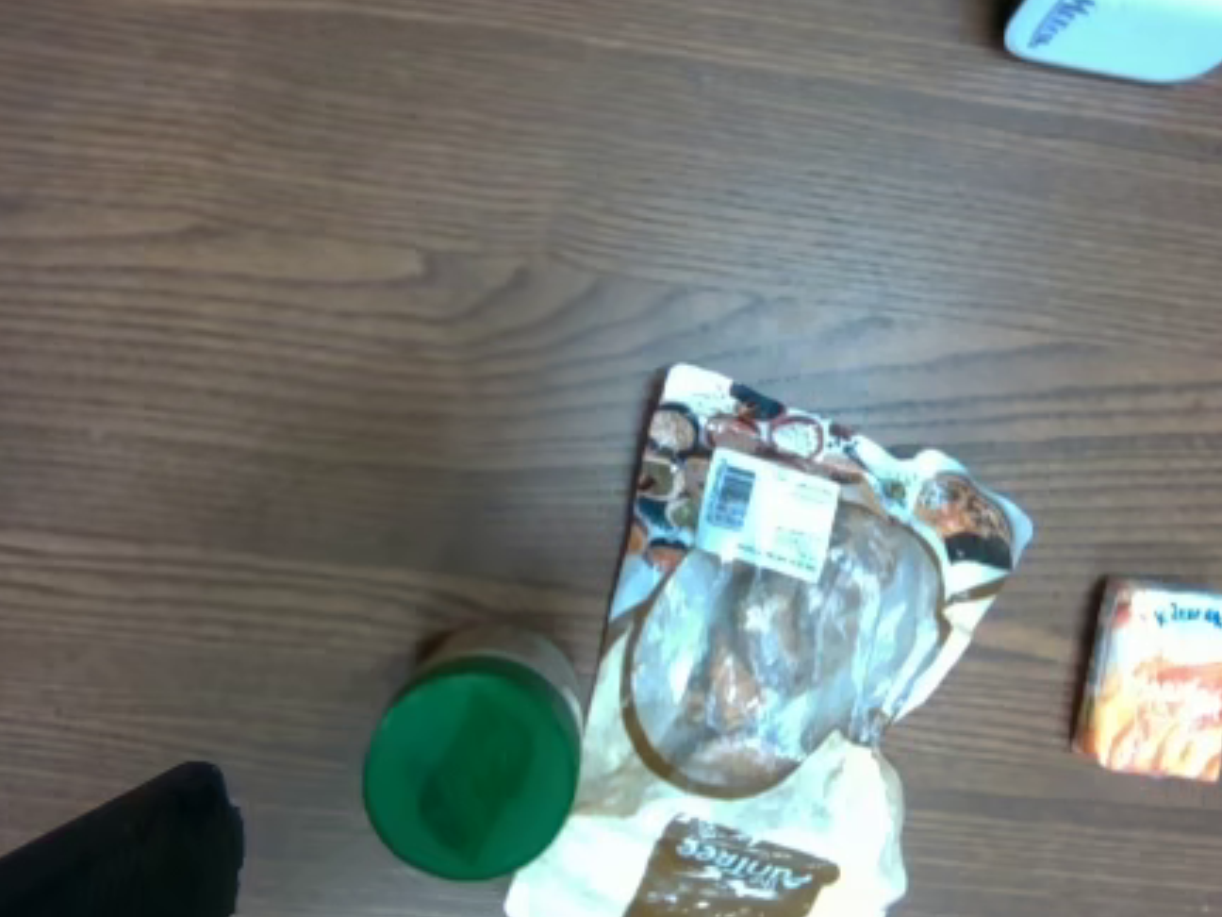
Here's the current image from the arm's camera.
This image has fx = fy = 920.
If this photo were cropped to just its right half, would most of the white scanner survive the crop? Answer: Yes
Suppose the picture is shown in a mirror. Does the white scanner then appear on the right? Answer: No
